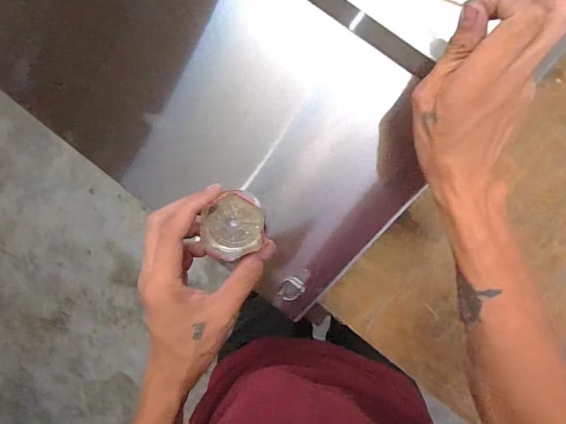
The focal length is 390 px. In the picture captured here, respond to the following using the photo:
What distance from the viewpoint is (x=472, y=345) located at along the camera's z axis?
1.127 ft

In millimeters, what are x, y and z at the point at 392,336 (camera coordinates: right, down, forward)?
(176, 203, 647)

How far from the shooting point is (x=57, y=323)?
1762 millimetres

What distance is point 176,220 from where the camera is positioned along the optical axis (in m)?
0.289

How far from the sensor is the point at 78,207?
5.176 feet

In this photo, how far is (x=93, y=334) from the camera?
1.760 metres

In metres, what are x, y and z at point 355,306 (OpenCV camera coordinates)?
(0.117, 0.156, 0.652)

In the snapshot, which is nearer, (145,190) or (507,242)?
(507,242)

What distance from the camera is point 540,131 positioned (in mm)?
612

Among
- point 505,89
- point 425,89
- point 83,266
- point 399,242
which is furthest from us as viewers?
point 83,266

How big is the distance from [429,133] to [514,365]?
0.195m

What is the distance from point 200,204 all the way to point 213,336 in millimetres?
105

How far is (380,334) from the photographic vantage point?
64.8cm

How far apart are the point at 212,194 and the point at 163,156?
42.6 cm

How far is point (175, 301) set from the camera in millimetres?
289

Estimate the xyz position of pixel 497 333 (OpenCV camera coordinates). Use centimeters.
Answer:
(17.0, 9.7, 32.3)

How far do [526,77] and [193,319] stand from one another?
0.295 m

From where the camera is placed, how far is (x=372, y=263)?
64.3cm

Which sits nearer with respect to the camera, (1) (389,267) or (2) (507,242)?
(2) (507,242)

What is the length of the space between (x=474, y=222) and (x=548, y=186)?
38.2 centimetres

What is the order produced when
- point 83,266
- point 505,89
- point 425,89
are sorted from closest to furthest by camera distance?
point 505,89 → point 425,89 → point 83,266

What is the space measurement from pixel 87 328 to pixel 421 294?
5.367 feet

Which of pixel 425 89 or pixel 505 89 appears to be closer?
pixel 505 89
